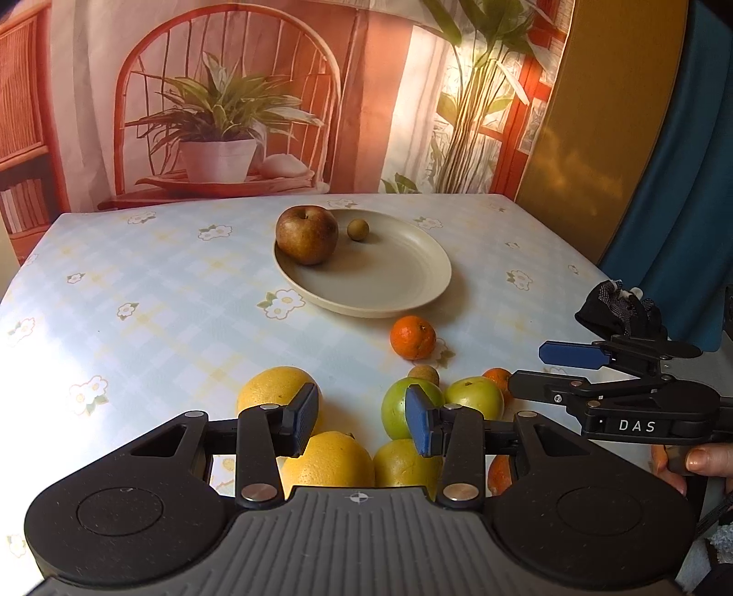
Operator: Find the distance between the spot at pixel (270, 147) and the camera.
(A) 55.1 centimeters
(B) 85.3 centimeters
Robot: A
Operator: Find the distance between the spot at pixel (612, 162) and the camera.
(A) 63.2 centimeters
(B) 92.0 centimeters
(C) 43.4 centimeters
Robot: A
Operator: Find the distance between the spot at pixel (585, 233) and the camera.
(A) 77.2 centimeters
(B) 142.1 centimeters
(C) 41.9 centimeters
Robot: A
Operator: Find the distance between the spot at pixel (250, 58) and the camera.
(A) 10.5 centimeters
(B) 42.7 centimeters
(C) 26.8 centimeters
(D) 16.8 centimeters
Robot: B
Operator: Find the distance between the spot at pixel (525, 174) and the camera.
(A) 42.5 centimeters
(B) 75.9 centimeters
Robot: B
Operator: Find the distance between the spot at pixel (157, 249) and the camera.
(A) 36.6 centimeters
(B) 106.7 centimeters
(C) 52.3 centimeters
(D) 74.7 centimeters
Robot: A
